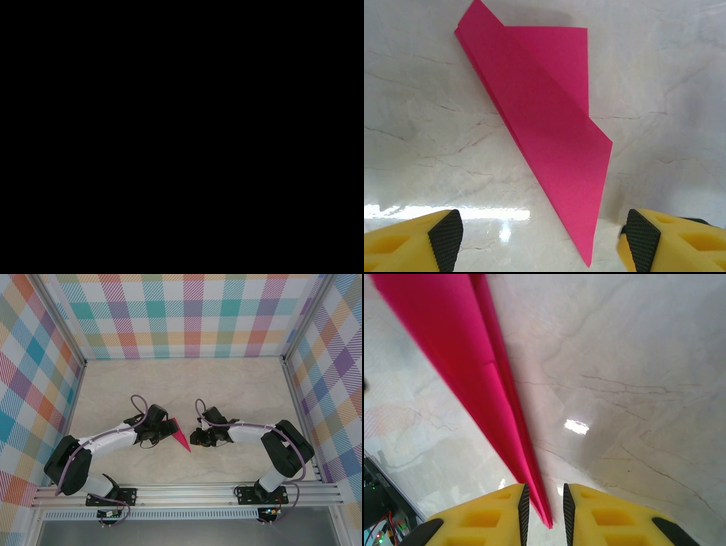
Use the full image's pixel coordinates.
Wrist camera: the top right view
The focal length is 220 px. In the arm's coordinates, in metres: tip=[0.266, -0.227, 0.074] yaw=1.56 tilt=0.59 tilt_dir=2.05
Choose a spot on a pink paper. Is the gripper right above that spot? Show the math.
Pink paper: pixel (545, 130)
Where the gripper would land: (497, 178)
Offset right in the picture ≈ 0.033 m
Offset up in the picture ≈ 0.028 m
Picture right, in the arm's axes = (cos(yaw), sin(yaw)) = (cos(1.56), sin(1.56)) = (0.011, 1.000)
Picture up, in the arm's axes = (-sin(yaw), cos(yaw)) = (-1.000, 0.011)
Move = offset right × picture right + offset up × picture up = 0.033 × (0.011, 1.000) + 0.028 × (-1.000, 0.011) = (-0.028, 0.033) m
Target = tip + move = (0.266, -0.227) + (-0.028, 0.033) = (0.238, -0.194) m
Distance to move = √((-0.028)² + 0.033²) = 0.043 m
Lined up (within 0.02 m)? 0.043 ≥ 0.02, so no
